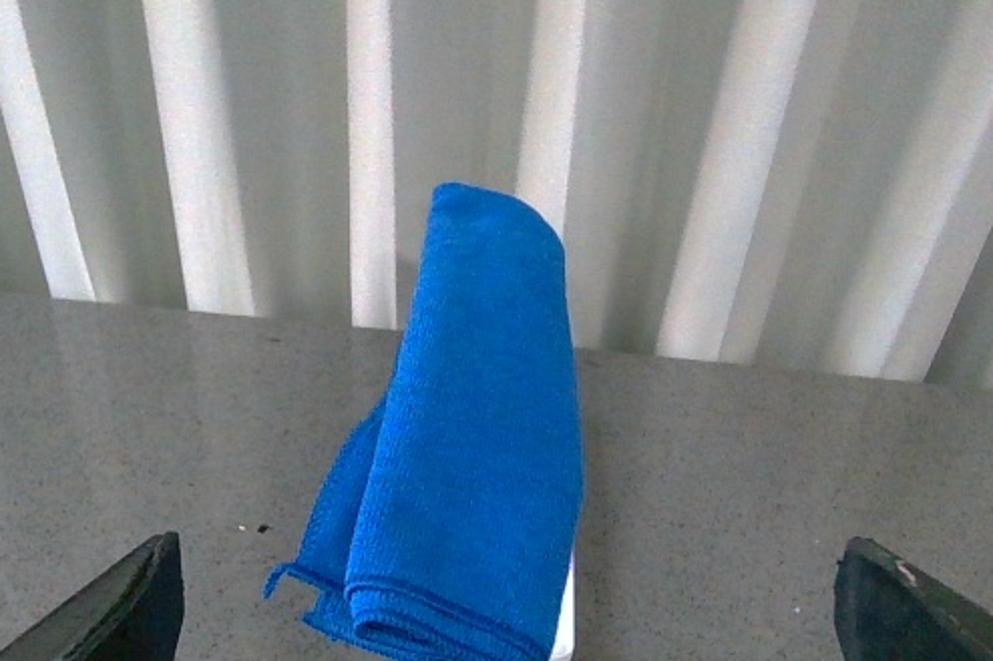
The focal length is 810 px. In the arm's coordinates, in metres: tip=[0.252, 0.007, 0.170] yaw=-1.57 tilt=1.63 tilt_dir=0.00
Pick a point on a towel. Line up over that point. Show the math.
Towel: at (437, 543)
Where the gripper would land: below the picture
Offset right in the picture ~ -0.001 m
Offset up in the picture ~ 0.190 m
Picture right, in the arm's axes = (cos(yaw), sin(yaw)) = (cos(-1.57), sin(-1.57)) = (0.001, -1.000)
Picture up, in the arm's axes = (-sin(yaw), cos(yaw)) = (1.000, 0.001)
Move = offset right * picture right + offset up * picture up = -0.001 * (0.001, -1.000) + 0.190 * (1.000, 0.001) = (0.190, 0.001) m
Target = tip + move = (0.252, 0.007) + (0.190, 0.001) = (0.442, 0.008) m
Length of the move = sqrt(0.190**2 + 0.001**2) = 0.190 m
Already lined up (within 0.02 m)? 0.190 >= 0.02, so no
